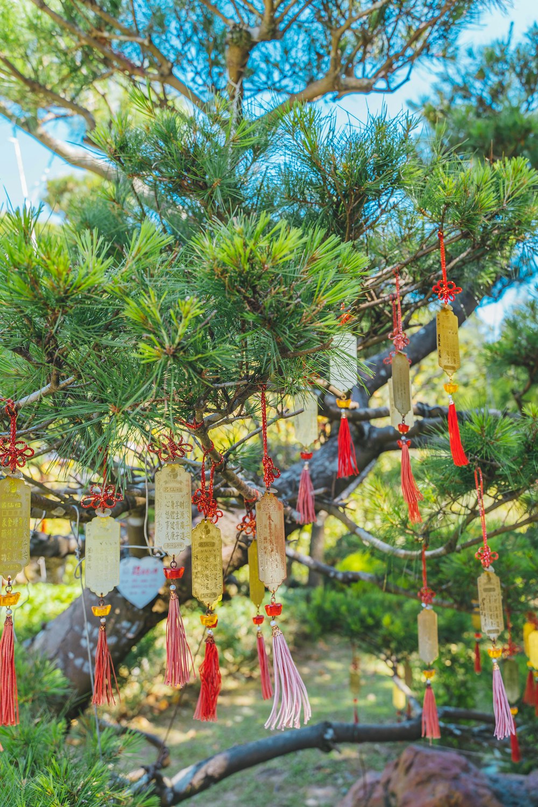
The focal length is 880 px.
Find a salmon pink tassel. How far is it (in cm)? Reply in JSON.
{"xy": [286, 682], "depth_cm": 82.7}
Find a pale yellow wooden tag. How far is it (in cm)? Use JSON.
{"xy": [270, 540], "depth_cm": 86.1}
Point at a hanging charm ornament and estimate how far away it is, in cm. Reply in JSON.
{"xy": [273, 581], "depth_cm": 85.7}
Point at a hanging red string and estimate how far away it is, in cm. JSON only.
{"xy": [485, 547], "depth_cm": 104.6}
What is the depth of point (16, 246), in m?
0.655
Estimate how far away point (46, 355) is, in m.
0.723
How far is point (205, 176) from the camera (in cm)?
92.8
